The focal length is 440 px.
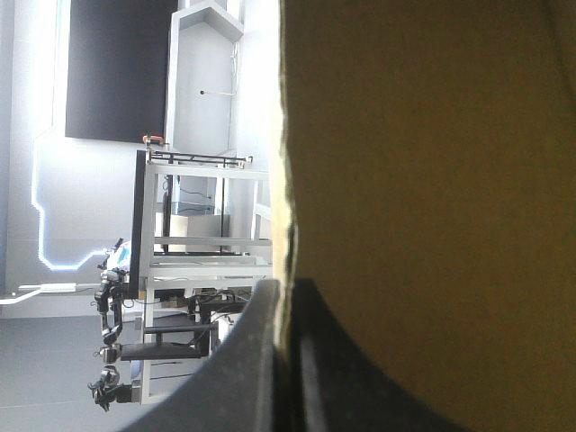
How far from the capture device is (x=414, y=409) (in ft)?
0.208

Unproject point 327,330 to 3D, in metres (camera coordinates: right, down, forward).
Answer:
(0.008, 0.027, 0.088)

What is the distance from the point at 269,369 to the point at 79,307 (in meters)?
4.690

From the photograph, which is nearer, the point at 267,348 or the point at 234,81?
the point at 267,348

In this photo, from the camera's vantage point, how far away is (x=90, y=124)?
12.529 feet

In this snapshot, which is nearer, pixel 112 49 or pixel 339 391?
pixel 339 391

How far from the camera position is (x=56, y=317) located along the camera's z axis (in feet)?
13.793

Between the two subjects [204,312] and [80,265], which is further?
[80,265]

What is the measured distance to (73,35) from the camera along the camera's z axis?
3.724 metres

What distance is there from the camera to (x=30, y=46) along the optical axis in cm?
384.2

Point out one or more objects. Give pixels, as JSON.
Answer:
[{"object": "board", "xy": [432, 199]}]

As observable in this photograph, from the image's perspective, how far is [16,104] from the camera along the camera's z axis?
3871mm

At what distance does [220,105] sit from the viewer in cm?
423.9

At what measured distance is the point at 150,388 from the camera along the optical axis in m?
2.621

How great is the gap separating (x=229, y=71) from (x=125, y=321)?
254.7cm

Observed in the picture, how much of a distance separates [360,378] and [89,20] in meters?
4.279

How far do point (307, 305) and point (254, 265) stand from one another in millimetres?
2615

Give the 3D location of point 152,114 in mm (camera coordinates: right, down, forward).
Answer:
(-1154, -694, 3915)
